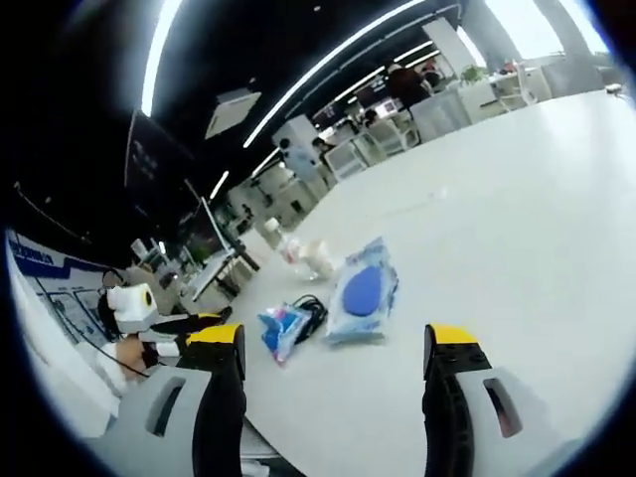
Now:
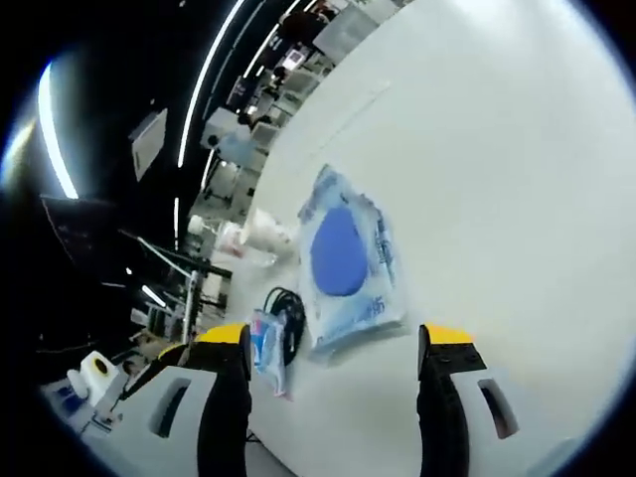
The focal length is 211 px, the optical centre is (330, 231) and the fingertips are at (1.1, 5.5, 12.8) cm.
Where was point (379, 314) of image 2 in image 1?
[375, 328]
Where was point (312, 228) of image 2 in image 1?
[353, 270]
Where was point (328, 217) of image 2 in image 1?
[367, 269]
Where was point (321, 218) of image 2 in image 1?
[362, 267]
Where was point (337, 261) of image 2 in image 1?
[362, 296]
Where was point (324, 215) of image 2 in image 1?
[365, 267]
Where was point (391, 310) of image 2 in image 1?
[382, 328]
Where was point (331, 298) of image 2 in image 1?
[348, 315]
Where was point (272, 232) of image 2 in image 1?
[325, 260]
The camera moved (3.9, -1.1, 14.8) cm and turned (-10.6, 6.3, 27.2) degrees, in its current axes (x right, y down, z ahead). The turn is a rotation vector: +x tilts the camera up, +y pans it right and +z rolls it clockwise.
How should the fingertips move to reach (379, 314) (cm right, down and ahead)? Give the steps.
Same point in image 1: (375, 328)
Lens distortion: too large to triangulate
Depth by eye ≈ 13.7 cm
Right of the camera ≈ 3.4 cm
Down from the camera ≈ 5.8 cm
From the fingertips = (right, down, depth) - fingertips = (3.4, 5.8, 13.7) - (1.1, 5.5, 12.8) = (2.3, 0.3, 0.9) cm
Would the fingertips close on that exact spot? maybe
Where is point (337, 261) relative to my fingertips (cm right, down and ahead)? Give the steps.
Same point in image 1: (362, 296)
Lens distortion: too large to triangulate
Depth by eye ≈ 21.4 cm
Right of the camera = (x - centre x) · depth / focal length = (337 - 330) · 21.4 / 211 = 0.7 cm
Down from the camera = (y - centre y) · depth / focal length = (261 - 231) · 21.4 / 211 = 3.0 cm
From the fingertips = (right, down, depth) - fingertips = (0.7, 3.0, 21.4) - (1.1, 5.5, 12.8) = (-0.4, -2.5, 8.6) cm
Would the fingertips close on that exact spot? no
